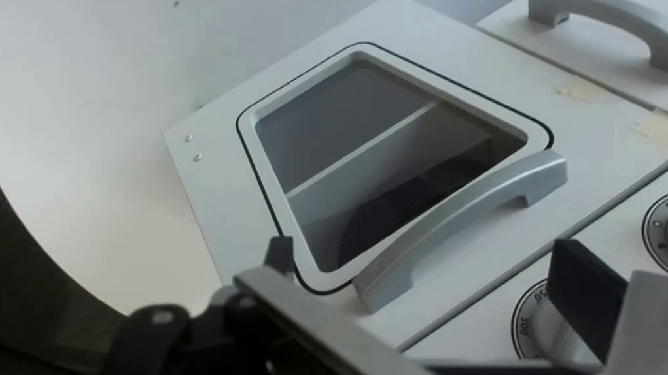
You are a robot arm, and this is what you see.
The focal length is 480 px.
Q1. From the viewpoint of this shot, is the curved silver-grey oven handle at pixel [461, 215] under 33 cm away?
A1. yes

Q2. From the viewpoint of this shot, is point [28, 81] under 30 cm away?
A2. no

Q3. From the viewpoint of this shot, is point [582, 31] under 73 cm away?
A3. yes

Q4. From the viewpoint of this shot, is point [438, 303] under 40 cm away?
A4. yes

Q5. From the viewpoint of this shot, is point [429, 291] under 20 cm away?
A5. no

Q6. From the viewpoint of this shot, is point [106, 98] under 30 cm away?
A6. no

